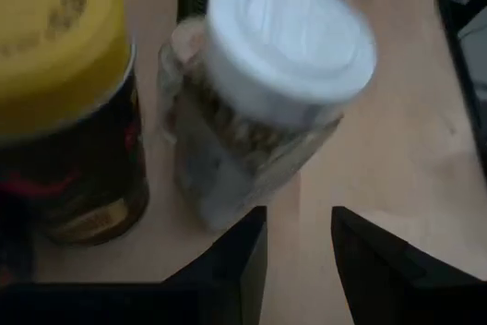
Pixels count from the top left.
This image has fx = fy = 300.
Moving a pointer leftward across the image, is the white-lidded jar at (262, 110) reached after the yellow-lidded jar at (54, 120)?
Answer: no
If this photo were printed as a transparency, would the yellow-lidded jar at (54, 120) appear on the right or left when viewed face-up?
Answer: left
